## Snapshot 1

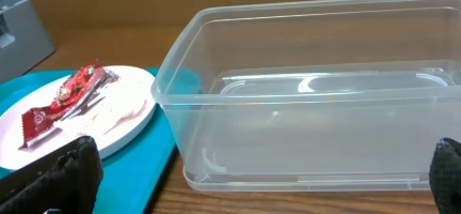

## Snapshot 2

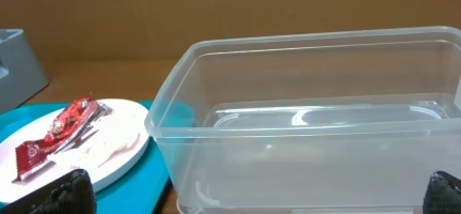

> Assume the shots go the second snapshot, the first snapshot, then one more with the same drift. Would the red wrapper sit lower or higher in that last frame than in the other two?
higher
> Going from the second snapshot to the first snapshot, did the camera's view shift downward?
yes
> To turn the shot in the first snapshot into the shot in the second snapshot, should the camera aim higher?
yes
